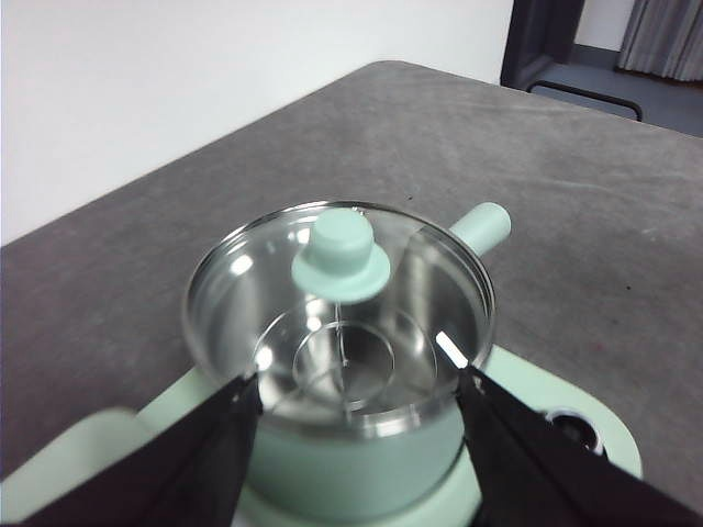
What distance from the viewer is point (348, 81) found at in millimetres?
850

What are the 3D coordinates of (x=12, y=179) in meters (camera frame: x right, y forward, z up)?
(-0.344, 0.497, 0.084)

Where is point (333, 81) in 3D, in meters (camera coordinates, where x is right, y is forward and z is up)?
(-0.045, 0.851, 0.311)

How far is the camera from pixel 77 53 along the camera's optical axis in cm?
49.9

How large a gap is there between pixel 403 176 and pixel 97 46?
36.0cm

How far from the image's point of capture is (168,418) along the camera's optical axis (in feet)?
0.951

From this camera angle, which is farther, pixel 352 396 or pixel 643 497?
pixel 352 396

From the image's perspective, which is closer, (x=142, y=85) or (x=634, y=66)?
(x=142, y=85)

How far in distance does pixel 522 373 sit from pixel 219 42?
546 millimetres

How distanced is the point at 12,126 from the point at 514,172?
0.549 m

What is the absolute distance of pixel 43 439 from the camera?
0.349 meters

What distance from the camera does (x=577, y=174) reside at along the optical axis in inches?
24.82

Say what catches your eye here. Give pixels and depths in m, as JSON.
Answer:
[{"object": "small green knob", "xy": [342, 258], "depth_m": 0.228}]

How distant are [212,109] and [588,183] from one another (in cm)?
49.0

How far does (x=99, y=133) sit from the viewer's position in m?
0.552

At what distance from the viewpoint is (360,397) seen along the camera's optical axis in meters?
0.283

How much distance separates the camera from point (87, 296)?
0.457 metres
